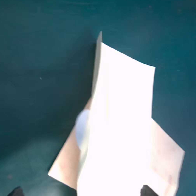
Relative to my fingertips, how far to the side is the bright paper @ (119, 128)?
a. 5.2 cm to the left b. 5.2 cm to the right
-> b. 5.2 cm to the right
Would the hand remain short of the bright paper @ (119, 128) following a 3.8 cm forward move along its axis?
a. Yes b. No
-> a. Yes
